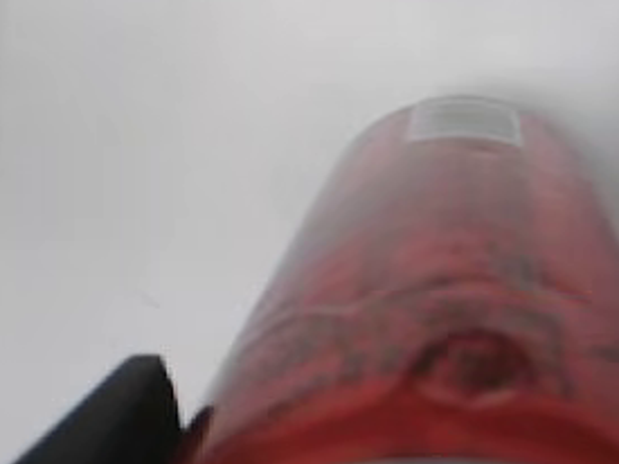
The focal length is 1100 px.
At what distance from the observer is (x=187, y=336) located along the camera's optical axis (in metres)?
0.259

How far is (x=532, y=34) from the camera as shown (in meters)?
0.224

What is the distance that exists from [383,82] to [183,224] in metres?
0.056

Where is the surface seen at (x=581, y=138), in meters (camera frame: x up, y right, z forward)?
(0.020, 0.057, 0.227)

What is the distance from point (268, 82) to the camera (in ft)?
0.783

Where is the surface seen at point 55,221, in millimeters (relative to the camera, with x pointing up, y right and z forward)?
(2, -56, 258)

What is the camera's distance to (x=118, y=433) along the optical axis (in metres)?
0.102

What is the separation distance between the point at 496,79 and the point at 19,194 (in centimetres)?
11.0

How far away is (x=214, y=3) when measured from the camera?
23.7cm

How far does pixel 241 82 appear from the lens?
240 millimetres

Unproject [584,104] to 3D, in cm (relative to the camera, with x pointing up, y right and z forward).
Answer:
(2.7, 5.7, 22.5)

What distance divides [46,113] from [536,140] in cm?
11.2

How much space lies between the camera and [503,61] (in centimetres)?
22.6

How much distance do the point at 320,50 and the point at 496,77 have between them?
1.48 inches

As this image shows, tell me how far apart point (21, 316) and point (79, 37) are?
67 millimetres

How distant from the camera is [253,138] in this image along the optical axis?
243 mm

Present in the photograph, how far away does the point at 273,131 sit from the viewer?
0.242m
